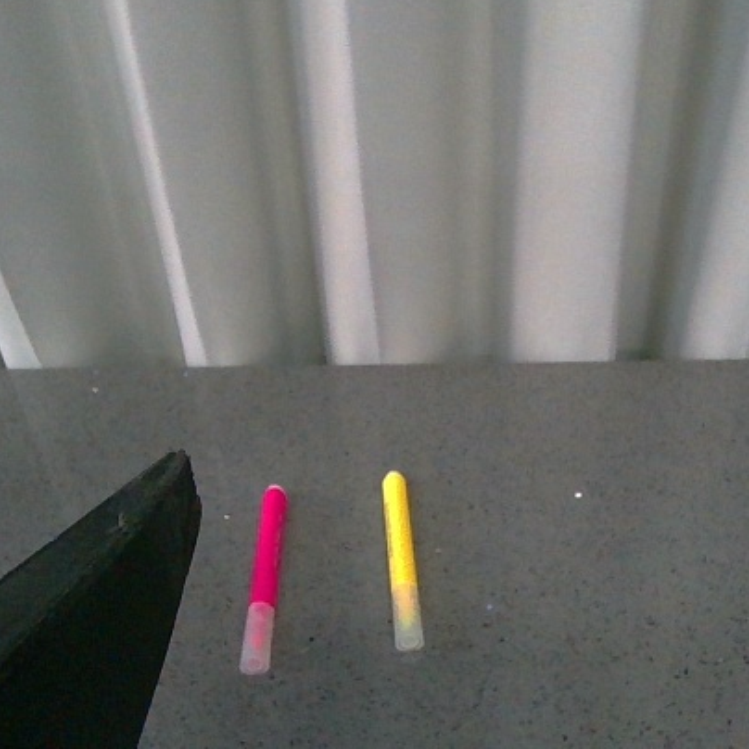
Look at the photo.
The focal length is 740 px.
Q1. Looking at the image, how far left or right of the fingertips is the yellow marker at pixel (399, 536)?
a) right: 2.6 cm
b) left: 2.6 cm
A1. b

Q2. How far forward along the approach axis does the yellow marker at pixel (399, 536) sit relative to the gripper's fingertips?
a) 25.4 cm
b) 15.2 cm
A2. a

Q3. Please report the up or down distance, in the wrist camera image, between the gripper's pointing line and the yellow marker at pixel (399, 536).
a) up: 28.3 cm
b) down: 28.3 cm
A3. b

